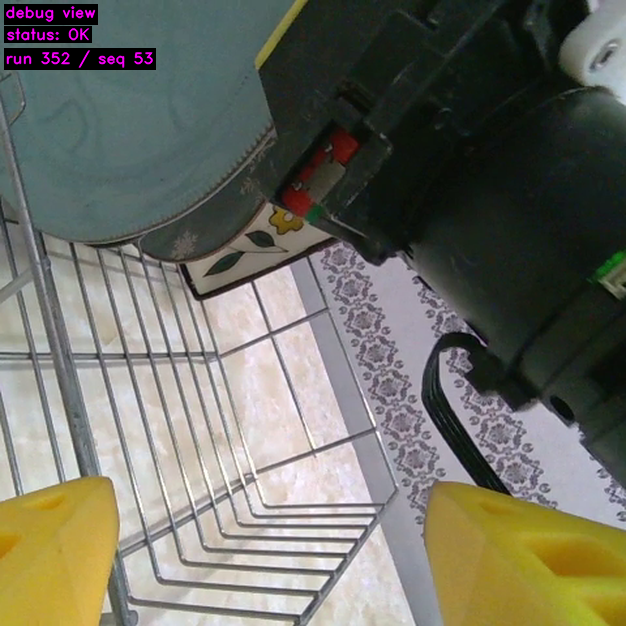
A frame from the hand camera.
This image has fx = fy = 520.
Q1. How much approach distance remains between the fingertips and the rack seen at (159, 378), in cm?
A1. 27.3 cm

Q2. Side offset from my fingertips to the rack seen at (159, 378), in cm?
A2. Left 8.8 cm

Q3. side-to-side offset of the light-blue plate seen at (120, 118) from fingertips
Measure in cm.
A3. Left 7.5 cm

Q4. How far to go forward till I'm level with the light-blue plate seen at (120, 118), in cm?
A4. 19.9 cm

